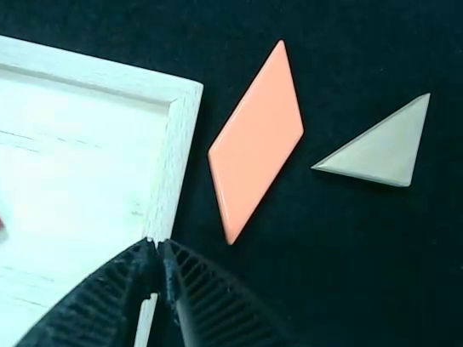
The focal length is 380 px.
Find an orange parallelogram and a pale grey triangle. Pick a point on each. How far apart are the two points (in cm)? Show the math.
Orange parallelogram: at (257, 141), depth ~ 13.6 cm
Pale grey triangle: at (378, 150), depth ~ 14.0 cm
Gap in the image plane ~ 4.4 cm
Depth gap = 14.0 - 13.6 = 0.4 cm
Total distance = sqrt(gap in the image plane**2 + depth gap**2) = sqrt(4.4**2 + 0.4**2) = 4.4 cm
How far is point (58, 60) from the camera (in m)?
0.140
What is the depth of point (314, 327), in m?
0.147
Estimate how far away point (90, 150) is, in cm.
14.2
